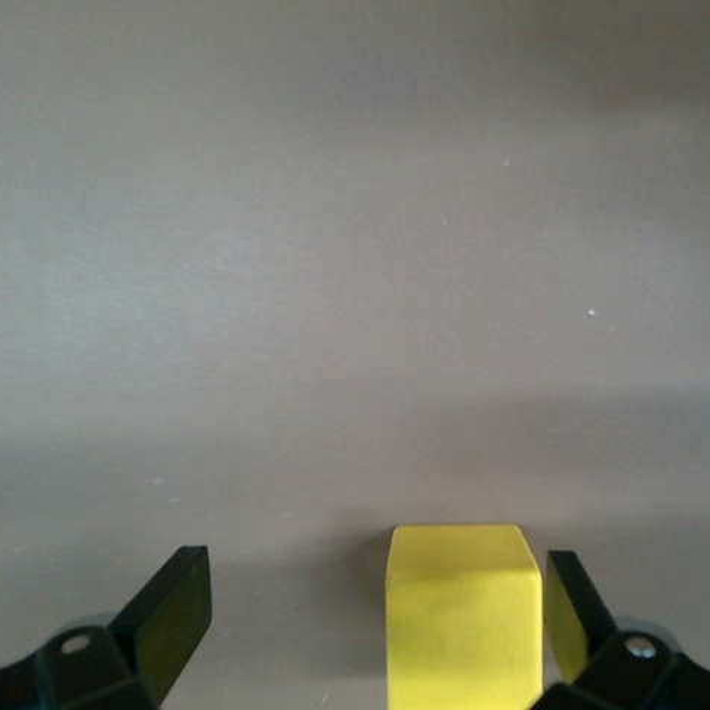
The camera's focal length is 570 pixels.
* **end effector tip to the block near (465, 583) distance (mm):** 32
